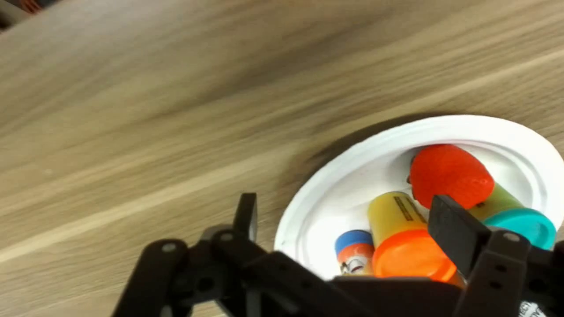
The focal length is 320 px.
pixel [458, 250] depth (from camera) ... 13.4 centimetres
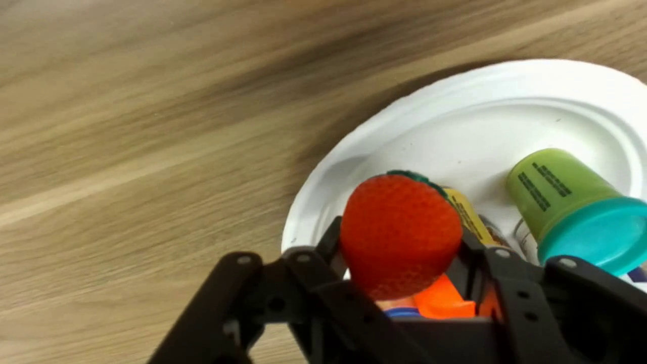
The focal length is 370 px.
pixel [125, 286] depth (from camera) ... 25.6 centimetres
